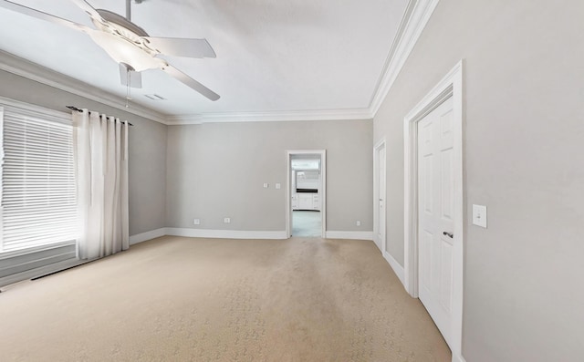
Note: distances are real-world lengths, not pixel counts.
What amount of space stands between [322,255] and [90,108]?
14.9 ft

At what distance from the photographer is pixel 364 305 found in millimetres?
1935

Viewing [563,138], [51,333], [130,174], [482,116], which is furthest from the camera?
[130,174]

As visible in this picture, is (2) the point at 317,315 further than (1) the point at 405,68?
No

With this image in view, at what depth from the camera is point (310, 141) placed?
4.23m

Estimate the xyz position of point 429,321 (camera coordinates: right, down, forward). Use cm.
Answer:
(120, 123, 171)

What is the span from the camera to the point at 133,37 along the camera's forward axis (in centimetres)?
141

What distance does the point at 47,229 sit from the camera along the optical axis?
2.71m

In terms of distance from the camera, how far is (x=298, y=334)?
159 cm

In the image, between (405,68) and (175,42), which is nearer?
(175,42)

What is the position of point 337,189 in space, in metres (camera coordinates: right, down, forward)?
(0.97, 0.18, 4.19)

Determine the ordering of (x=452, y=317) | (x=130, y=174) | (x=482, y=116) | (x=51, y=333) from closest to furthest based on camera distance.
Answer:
(x=482, y=116)
(x=452, y=317)
(x=51, y=333)
(x=130, y=174)

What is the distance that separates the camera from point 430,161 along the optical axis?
5.86 feet

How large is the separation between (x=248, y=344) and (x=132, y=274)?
2143mm

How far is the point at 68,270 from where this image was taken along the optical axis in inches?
108

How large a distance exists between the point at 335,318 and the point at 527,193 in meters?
1.63

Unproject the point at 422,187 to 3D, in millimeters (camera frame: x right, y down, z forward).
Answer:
(1291, 63, 1922)

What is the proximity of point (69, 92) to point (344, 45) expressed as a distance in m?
4.00

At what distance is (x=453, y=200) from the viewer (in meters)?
1.33

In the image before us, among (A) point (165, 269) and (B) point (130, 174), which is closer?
(A) point (165, 269)

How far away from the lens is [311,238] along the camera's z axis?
4250 millimetres

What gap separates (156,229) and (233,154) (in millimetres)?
2376

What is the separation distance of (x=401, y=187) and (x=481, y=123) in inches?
55.1
